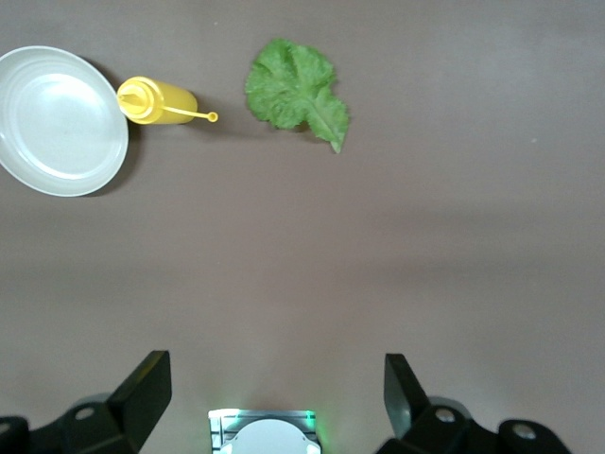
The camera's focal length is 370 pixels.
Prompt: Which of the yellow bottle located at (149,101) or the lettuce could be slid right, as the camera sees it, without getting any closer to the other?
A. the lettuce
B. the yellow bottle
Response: A

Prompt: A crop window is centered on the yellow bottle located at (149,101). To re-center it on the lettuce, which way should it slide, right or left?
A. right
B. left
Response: A

